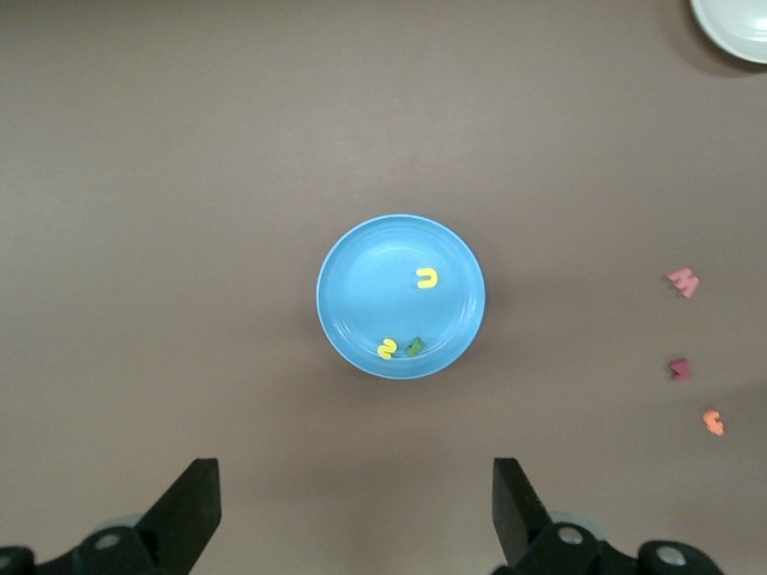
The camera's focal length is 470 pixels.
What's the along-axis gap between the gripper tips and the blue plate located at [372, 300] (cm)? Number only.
40.5
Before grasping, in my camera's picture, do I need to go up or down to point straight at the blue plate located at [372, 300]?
up
